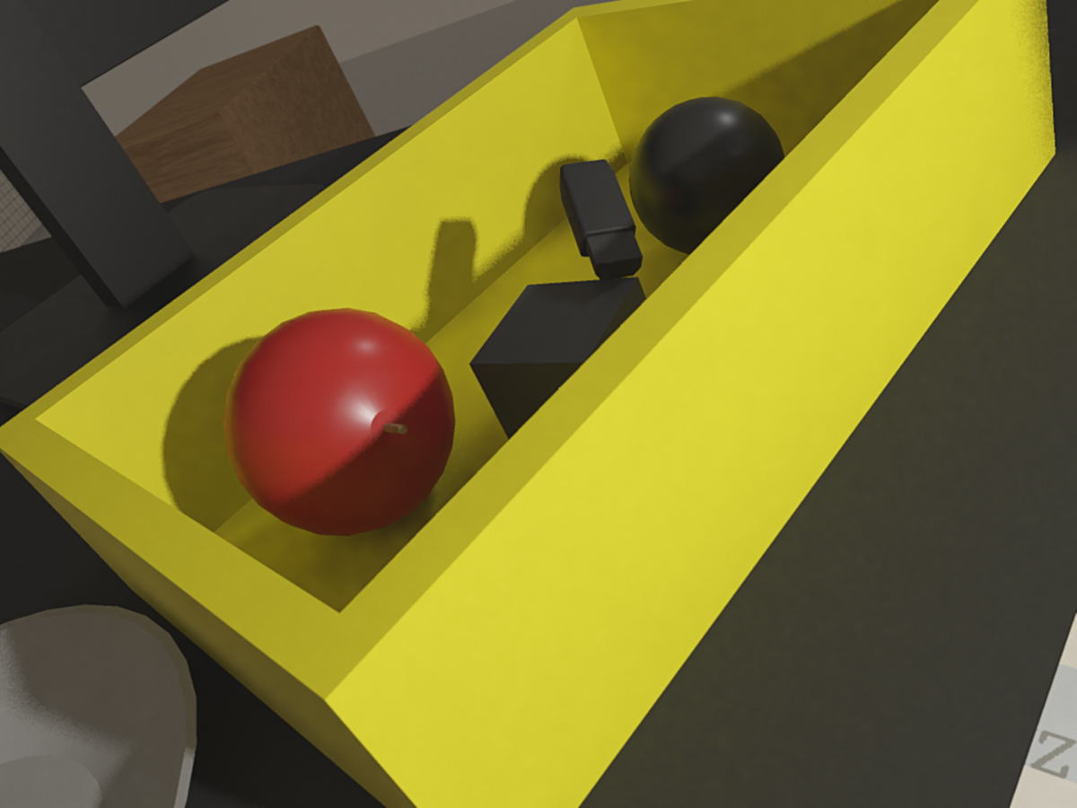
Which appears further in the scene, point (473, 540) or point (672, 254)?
point (672, 254)

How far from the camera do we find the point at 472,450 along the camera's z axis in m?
0.314

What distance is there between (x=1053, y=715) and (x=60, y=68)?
0.536 m

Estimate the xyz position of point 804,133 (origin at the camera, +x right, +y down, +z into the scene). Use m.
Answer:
(0.107, -0.108, 0.371)

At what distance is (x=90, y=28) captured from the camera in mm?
532

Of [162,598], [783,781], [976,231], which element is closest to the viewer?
[783,781]

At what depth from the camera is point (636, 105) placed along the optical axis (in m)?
0.420

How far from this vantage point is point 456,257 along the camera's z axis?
15.24 inches

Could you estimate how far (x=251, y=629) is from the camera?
169mm

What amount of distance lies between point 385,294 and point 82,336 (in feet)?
0.852

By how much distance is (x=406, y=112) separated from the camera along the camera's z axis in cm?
398.9

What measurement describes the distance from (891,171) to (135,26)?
48.0 centimetres

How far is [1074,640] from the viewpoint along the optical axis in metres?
0.189

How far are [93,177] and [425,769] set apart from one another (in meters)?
0.461

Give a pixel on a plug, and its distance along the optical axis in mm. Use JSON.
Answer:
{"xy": [599, 218], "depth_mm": 285}

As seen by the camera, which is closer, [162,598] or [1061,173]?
[162,598]

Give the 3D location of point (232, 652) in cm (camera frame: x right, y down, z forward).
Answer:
(-7.1, 5.7, 21.3)

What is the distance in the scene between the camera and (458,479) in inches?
11.96
